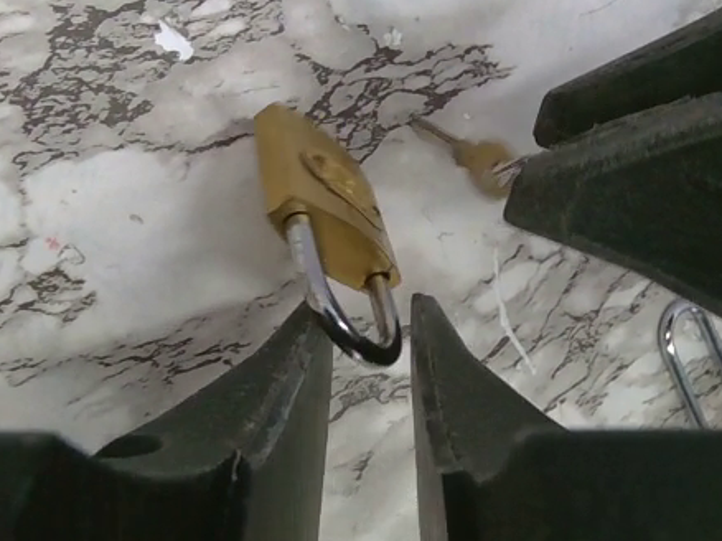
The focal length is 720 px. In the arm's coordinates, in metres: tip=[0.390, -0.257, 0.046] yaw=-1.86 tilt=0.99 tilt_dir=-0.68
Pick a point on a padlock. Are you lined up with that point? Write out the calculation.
Padlock: pixel (318, 195)
Going straight down, the gripper lands at: (370, 310)
Gap right in the picture ~ -0.009 m
Gap up in the picture ~ 0.024 m
Picture right, in the arm's axes = (cos(yaw), sin(yaw)) = (cos(-1.86), sin(-1.86)) = (-0.285, -0.958)
Picture up, in the arm's axes = (-sin(yaw), cos(yaw)) = (0.958, -0.285)
Move = gap right * picture right + gap up * picture up = -0.009 * (-0.285, -0.958) + 0.024 * (0.958, -0.285) = (0.026, 0.002) m
Goal = tip + move = (0.390, -0.257) + (0.026, 0.002) = (0.416, -0.255) m
Length of the move = sqrt(0.026**2 + 0.002**2) = 0.026 m
Lined up (within 0.02 m)? 0.026 >= 0.02, so no
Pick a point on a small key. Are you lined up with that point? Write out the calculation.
Small key: pixel (483, 154)
Going straight down, the gripper lands at: (370, 310)
Gap right in the picture ~ 0.050 m
Gap up in the picture ~ 0.038 m
Picture right, in the arm's axes = (cos(yaw), sin(yaw)) = (cos(-1.86), sin(-1.86)) = (-0.285, -0.958)
Picture up, in the arm's axes = (-sin(yaw), cos(yaw)) = (0.958, -0.285)
Move = gap right * picture right + gap up * picture up = 0.050 * (-0.285, -0.958) + 0.038 * (0.958, -0.285) = (0.022, -0.059) m
Goal = tip + move = (0.390, -0.257) + (0.022, -0.059) = (0.412, -0.316) m
Length of the move = sqrt(0.022**2 + (-0.059)**2) = 0.063 m
Lined up (within 0.02 m)? 0.063 >= 0.02, so no
